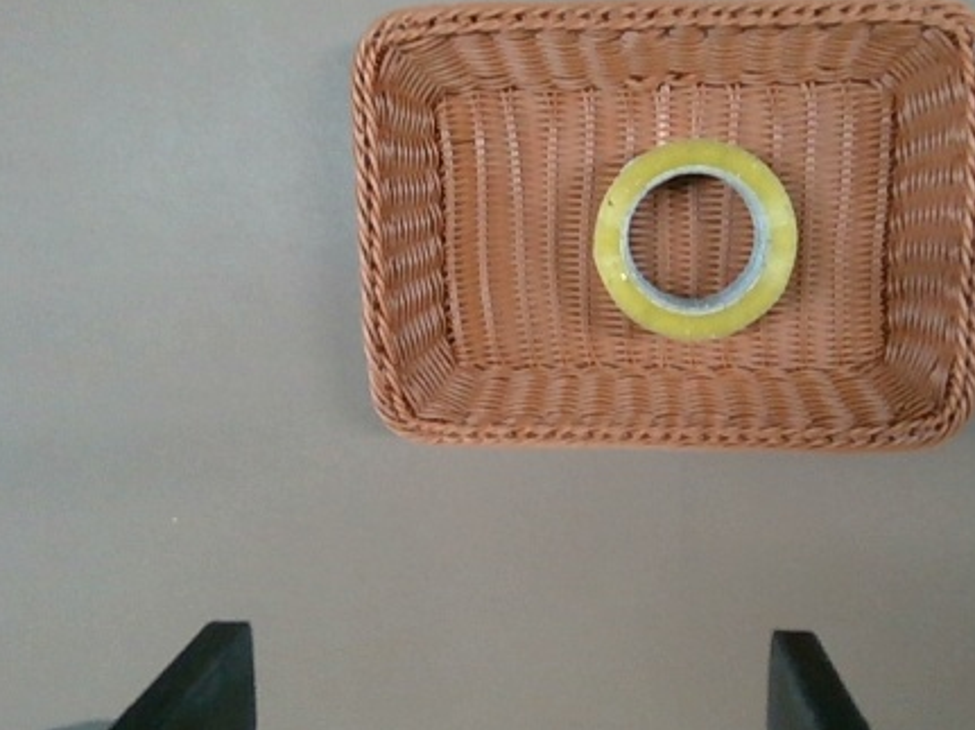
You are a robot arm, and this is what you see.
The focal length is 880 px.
The brown basket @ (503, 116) sits 42.4 cm from the gripper's fingertips.
Along the tool axis, the tape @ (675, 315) sits beyond the tool tip by 34.7 cm.
In the tool frame, the up-or-down offset from the tool line to the tape is 5.0 cm up.
